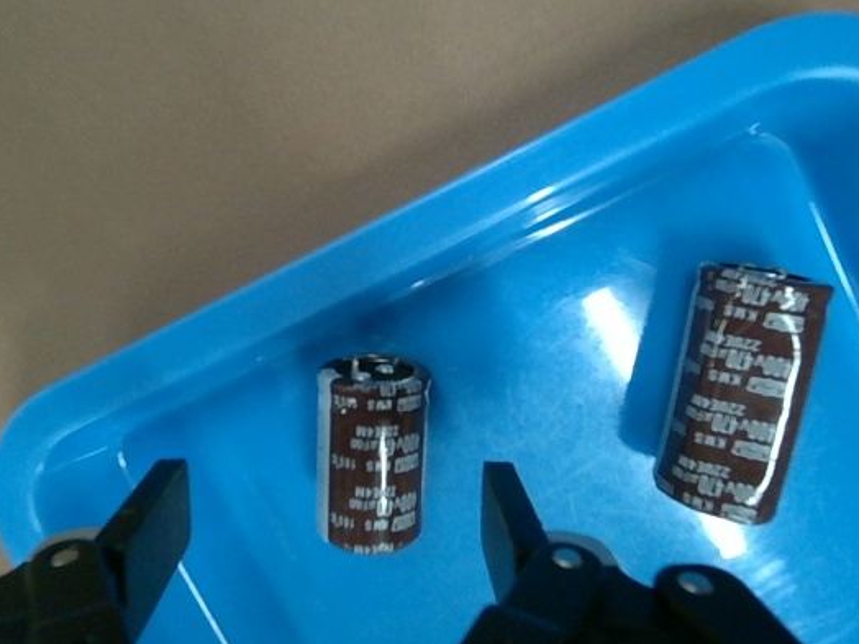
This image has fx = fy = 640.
Prompt: What's the end-to-end length of the dark brown cylindrical capacitor seen at 756,318?
Response: 6.1 cm.

Prompt: Where along the depth axis is the dark brown cylindrical capacitor seen at 756,318, counting from the camera?
Response: 14.9 cm.

